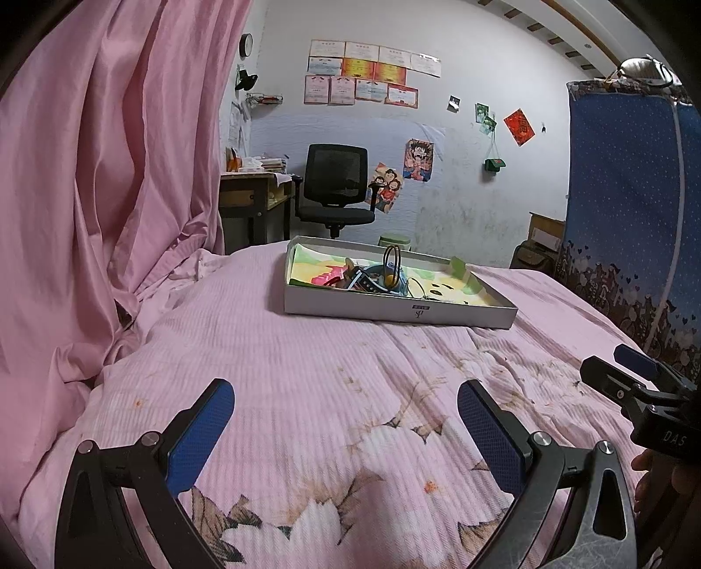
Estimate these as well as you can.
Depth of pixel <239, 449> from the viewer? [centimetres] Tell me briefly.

Estimated at 12.7 centimeters.

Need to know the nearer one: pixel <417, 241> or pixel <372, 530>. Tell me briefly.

The nearer one is pixel <372, 530>.

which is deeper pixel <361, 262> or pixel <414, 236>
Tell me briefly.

Pixel <414, 236> is the farther one.

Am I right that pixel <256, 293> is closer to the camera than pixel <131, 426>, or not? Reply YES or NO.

NO.

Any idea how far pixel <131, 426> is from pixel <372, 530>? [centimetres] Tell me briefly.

That's roughly 15.5 centimeters.

